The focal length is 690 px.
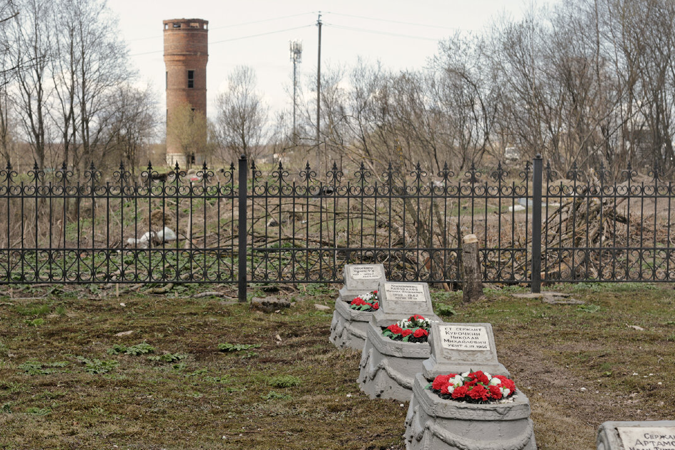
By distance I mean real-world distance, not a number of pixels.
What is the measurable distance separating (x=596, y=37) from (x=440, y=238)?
685 inches

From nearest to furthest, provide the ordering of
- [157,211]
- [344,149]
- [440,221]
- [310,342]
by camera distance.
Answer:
[310,342] < [440,221] < [344,149] < [157,211]

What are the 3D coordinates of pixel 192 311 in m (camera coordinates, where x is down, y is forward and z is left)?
(1.22, 9.76, 2.05)

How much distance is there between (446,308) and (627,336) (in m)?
2.27

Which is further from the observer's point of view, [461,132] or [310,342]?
[461,132]

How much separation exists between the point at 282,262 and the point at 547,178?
544 cm

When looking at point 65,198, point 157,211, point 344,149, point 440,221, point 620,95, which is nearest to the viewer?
point 65,198

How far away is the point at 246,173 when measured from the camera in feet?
33.6

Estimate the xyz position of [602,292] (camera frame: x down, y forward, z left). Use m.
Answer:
(1.08, 11.09, -4.22)

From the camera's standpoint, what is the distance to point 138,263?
13.5 metres

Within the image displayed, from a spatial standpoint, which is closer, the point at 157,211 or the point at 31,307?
the point at 31,307

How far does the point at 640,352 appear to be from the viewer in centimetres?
722

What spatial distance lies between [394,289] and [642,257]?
18.1 feet

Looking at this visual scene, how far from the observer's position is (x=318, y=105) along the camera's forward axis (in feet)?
85.0

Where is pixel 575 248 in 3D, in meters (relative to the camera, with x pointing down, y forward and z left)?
(0.35, 10.44, -3.57)

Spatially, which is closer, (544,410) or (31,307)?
(544,410)

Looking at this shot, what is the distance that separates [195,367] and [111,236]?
11715 mm

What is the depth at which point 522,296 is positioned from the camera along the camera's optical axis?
1043 centimetres

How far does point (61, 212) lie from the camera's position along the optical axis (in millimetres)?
22313

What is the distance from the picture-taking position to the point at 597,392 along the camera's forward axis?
6.09 meters

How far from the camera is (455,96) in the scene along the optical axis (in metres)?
24.9

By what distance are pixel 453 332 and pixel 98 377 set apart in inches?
136

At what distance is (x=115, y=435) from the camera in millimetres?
4822
